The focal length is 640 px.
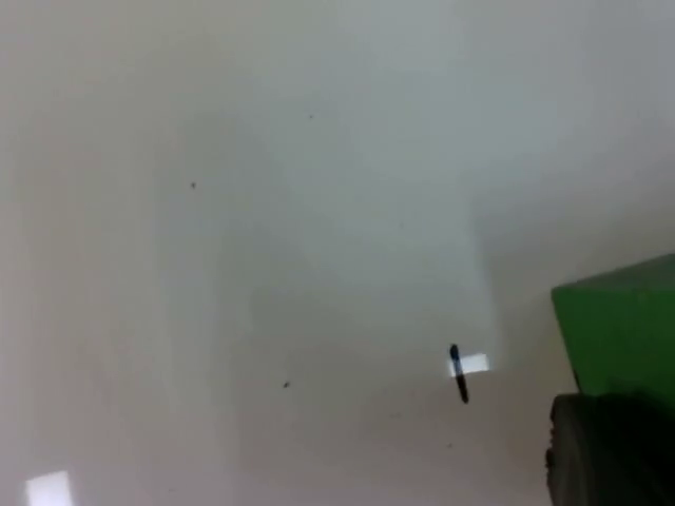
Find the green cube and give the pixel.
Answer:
(622, 327)

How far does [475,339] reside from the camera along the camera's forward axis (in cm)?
14.2

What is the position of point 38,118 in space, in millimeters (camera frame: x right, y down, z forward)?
(-62, -30, 134)

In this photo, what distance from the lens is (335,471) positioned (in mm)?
136

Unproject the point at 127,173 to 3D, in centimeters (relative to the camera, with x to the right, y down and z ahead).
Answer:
(-4.5, -1.9, 13.6)

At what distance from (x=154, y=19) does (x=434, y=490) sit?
4.59 inches

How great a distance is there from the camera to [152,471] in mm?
132

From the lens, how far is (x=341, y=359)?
0.138 m

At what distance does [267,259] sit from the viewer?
0.453ft

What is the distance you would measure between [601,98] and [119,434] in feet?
0.423

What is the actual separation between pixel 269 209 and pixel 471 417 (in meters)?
0.063

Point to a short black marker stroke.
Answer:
(458, 375)

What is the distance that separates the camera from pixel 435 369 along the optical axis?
141mm

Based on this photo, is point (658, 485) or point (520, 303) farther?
point (520, 303)

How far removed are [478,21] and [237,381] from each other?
3.79 inches

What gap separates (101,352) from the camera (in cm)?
13.2

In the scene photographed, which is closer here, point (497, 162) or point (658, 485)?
point (658, 485)

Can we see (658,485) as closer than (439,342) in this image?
Yes

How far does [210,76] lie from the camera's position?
140mm
